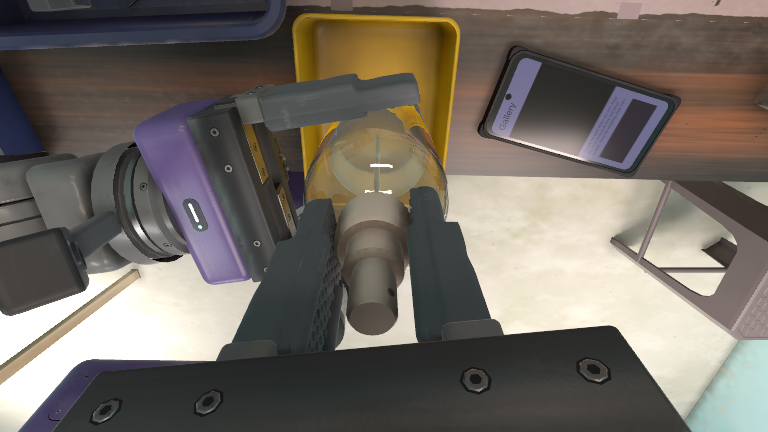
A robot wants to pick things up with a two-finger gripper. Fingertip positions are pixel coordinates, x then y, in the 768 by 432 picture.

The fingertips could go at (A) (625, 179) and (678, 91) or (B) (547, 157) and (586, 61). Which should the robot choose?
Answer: B

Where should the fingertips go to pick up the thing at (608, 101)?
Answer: [[551, 159], [600, 65]]

